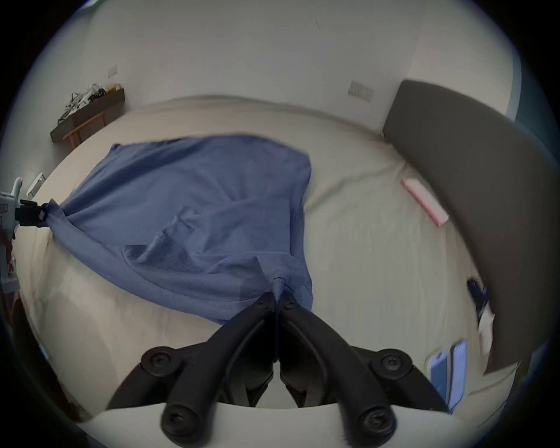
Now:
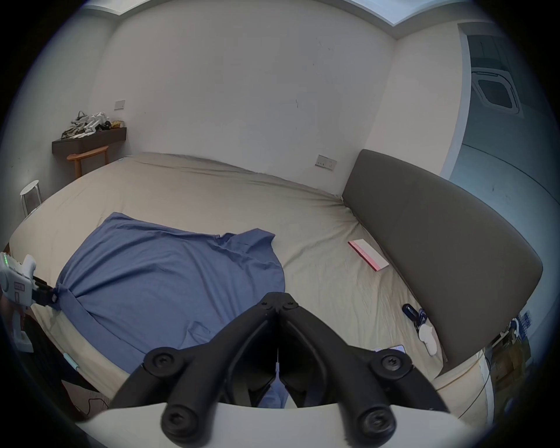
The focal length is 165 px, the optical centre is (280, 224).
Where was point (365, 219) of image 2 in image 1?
[414, 158]
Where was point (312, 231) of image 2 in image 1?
[353, 161]
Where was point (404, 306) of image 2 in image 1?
[470, 282]
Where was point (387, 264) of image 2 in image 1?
[447, 219]
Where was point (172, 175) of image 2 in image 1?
[171, 115]
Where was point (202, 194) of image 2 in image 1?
[202, 123]
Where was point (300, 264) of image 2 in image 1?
[341, 203]
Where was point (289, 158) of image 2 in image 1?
[316, 84]
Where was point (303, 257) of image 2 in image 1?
[345, 192]
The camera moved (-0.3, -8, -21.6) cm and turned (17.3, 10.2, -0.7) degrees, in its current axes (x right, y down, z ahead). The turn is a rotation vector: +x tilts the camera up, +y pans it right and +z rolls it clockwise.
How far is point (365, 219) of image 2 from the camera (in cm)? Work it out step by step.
Same point in image 1: (414, 158)
Lens distortion: too large to triangulate
Estimated depth ≈ 104.0 cm
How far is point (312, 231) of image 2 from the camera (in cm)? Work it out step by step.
Same point in image 1: (353, 161)
Lens distortion: too large to triangulate
Estimated depth ≈ 77.6 cm
